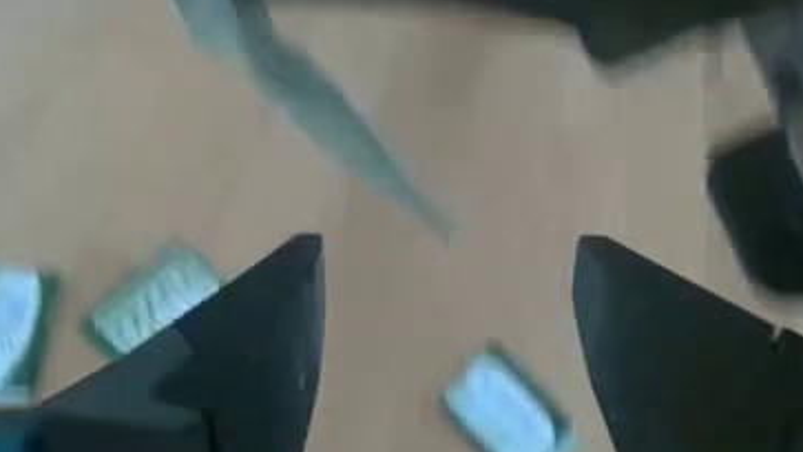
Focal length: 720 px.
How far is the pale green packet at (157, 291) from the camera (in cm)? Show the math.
Real size ≈ 5.4 cm
Opposite edges: (91, 339), (204, 258)
Apparent size = √((204 - 91)² + (339 - 258)²) = 139 px
Depth = focal length × real size / apparent size = 720 × 5.4 / 139 = 28.0 cm
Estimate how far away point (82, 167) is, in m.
0.311
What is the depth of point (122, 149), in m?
0.321
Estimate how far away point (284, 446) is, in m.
0.087
